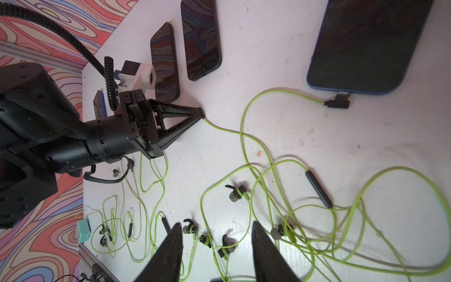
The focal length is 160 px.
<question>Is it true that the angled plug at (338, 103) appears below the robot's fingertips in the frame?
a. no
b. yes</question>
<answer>a. no</answer>
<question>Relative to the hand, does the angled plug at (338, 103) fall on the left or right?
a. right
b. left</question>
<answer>a. right</answer>
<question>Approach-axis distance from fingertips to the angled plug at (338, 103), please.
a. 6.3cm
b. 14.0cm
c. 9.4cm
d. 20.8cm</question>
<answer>c. 9.4cm</answer>
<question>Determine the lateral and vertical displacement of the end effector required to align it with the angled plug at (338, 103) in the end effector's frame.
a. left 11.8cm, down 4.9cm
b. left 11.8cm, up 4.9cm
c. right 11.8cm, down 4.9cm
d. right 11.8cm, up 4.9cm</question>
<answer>d. right 11.8cm, up 4.9cm</answer>
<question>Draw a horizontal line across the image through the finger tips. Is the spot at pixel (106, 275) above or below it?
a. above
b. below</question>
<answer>b. below</answer>
